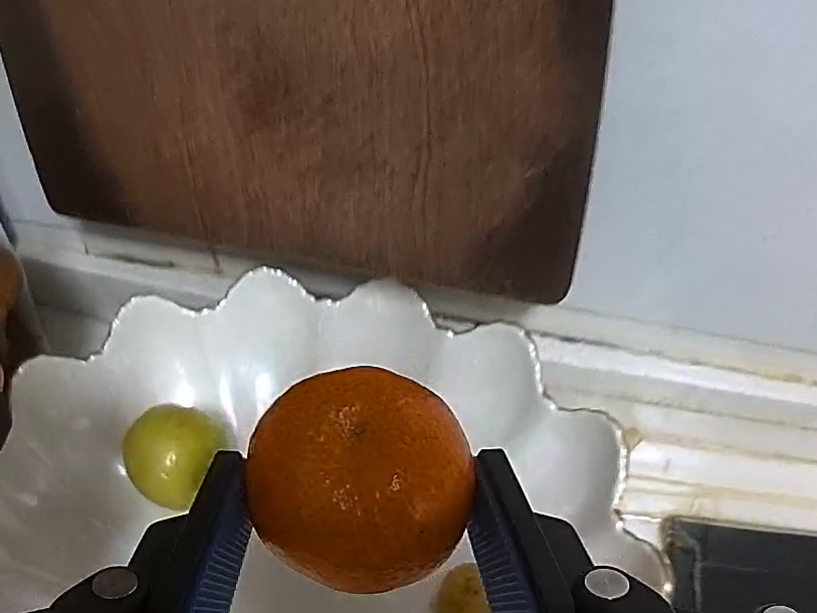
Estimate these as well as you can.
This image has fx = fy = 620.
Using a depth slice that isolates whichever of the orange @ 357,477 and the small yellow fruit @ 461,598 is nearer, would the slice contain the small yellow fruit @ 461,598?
no

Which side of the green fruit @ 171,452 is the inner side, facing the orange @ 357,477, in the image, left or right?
right

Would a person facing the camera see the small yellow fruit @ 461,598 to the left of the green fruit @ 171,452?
yes

